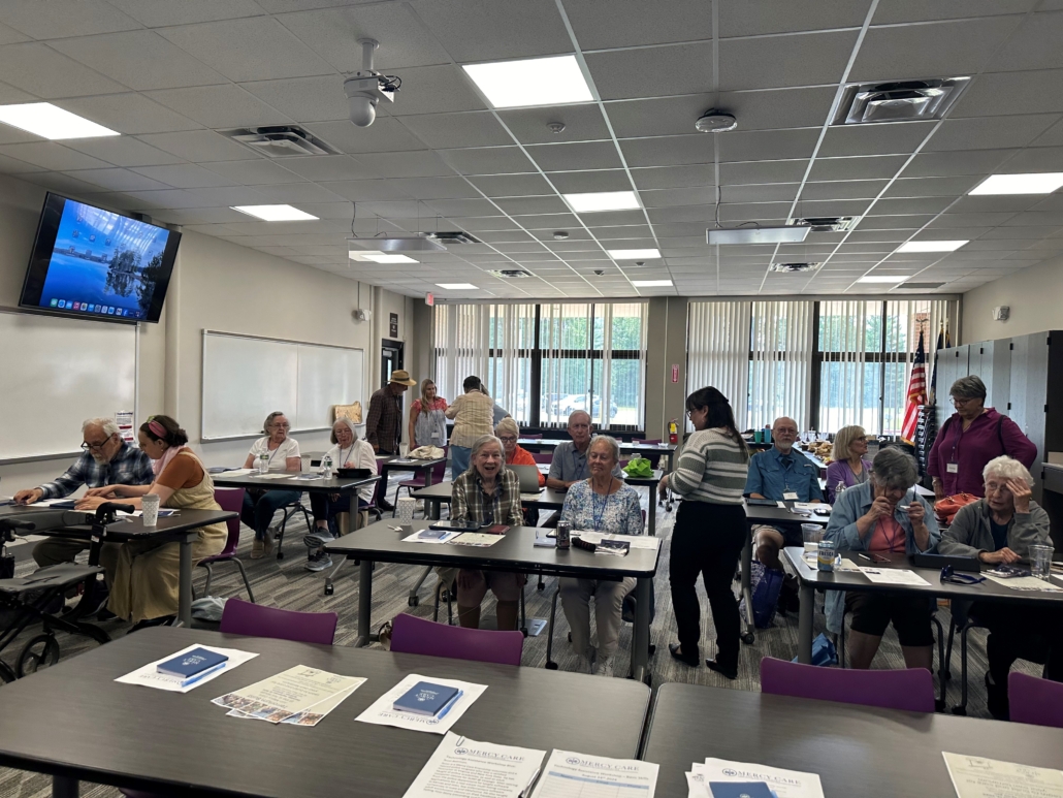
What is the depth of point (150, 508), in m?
3.711
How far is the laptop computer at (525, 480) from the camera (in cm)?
507.8
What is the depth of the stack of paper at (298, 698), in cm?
175.4
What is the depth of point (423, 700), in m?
1.737
